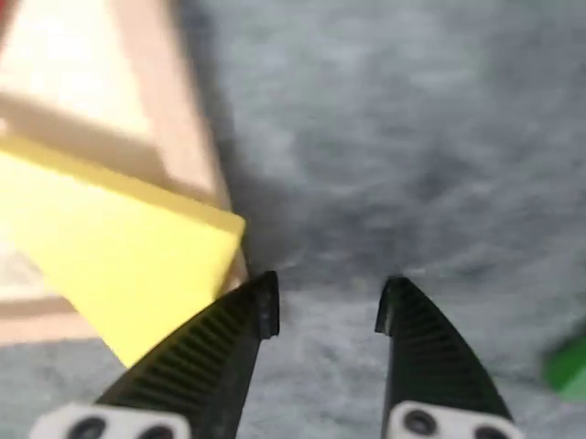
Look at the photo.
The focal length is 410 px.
the yellow triangle @ (x=110, y=265) distance from lens:
4.2 inches
farther item, point (x=44, y=144) vs point (x=308, y=329):
point (x=308, y=329)
measured depth of point (x=72, y=352):
5.7 inches
depth of point (x=482, y=59):
3.5 inches
point (x=296, y=382) camera range:
5.8 inches
camera range to point (x=65, y=87):
3.8 inches
distance from camera to point (x=16, y=279):
5.0 inches
range point (x=16, y=279) to the yellow triangle @ (x=110, y=265):
1.7 inches
